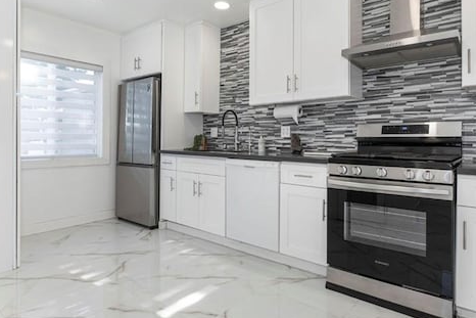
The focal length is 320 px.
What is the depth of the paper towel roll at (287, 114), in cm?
310.2
